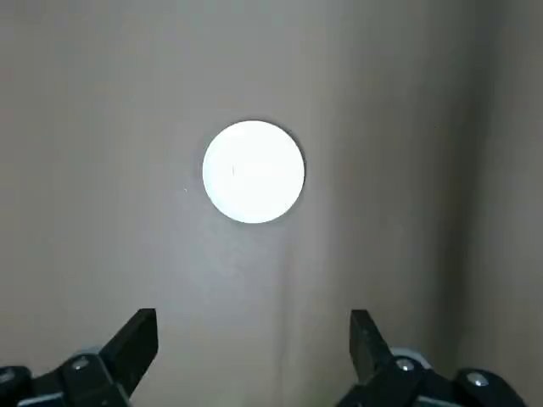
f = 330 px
Determine the physical width of the white disc. In centimeters, please. Tell me briefly.
About 18.6 centimetres, judging by the image.

